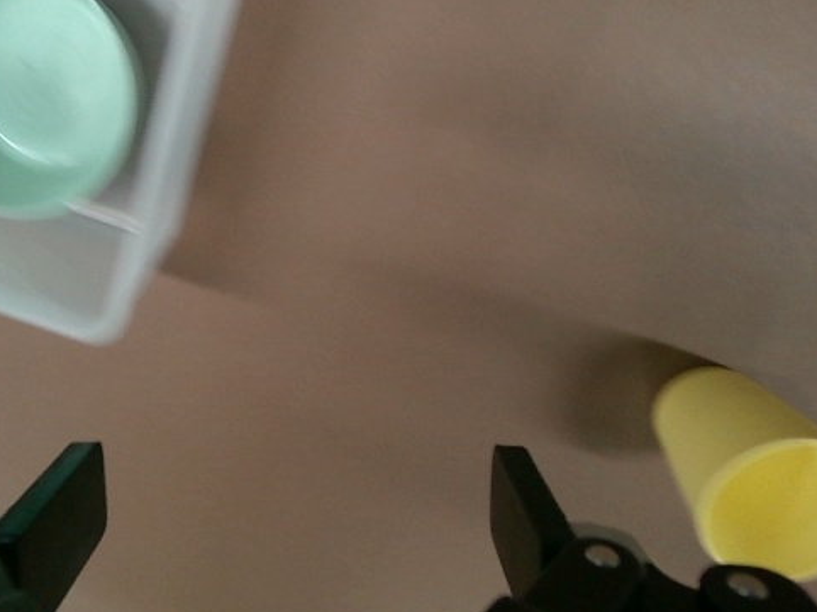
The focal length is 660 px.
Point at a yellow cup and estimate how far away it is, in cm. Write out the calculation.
Pixel: (780, 499)
Edge pixels: (707, 551), (802, 415)
Apparent size = √((802 − 707)² + (551 − 415)²) = 166 px
Real size ≈ 7.8 cm
Depth = focal length × real size ÷ apparent size = 660 × 7.8 ÷ 166 = 31.0 cm
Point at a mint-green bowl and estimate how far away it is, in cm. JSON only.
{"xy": [4, 68], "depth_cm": 33.8}
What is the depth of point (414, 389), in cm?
37.8
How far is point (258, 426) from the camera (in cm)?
39.4
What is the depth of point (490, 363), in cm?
37.0
